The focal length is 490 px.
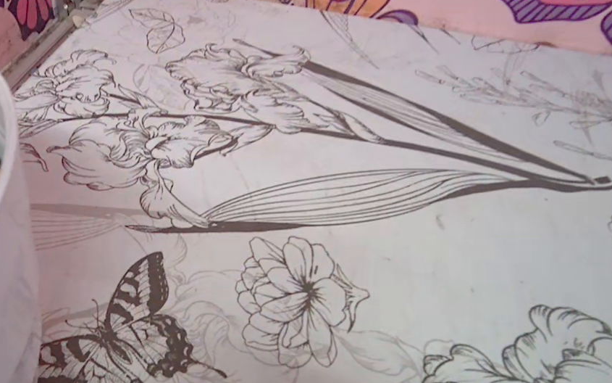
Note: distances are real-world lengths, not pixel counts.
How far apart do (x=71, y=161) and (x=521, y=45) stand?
31.9cm

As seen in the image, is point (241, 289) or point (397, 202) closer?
point (241, 289)

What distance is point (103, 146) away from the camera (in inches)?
10.47

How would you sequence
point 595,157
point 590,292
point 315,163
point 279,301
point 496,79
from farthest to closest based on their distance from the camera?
1. point 496,79
2. point 595,157
3. point 315,163
4. point 590,292
5. point 279,301

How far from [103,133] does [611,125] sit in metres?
0.294

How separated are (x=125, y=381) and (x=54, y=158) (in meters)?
0.138

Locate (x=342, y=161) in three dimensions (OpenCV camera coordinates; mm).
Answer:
(16, -15, 291)

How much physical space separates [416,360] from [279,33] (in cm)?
24.9

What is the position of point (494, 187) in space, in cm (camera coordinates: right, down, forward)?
(9.0, -0.1, 29.7)

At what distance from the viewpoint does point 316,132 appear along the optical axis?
30.5 cm

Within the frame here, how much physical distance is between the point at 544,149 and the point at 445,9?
0.161 metres

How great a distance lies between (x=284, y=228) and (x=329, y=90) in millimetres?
120

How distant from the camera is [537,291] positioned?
25.2 cm

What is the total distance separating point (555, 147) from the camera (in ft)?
1.080

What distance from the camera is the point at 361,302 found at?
227 mm

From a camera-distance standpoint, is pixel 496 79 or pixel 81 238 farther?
pixel 496 79

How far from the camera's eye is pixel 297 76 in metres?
0.345

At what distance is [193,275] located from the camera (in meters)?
0.218

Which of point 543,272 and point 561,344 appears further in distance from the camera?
point 543,272

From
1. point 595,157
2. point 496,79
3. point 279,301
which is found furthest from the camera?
point 496,79

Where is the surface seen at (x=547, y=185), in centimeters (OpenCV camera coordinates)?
(11.6, -0.1, 30.5)

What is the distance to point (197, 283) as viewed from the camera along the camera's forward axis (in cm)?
21.5

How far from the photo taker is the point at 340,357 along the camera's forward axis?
0.677ft
